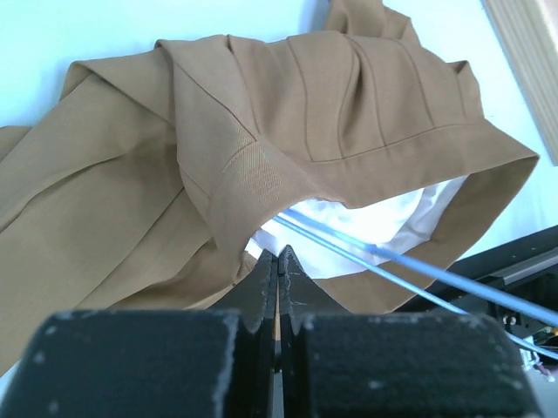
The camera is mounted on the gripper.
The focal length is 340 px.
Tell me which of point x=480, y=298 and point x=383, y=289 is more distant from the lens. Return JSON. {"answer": "point x=480, y=298"}
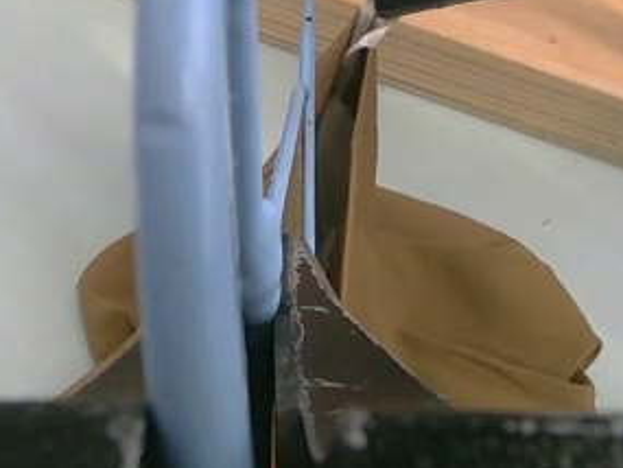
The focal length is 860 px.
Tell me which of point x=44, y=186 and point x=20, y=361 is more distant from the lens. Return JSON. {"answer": "point x=44, y=186"}
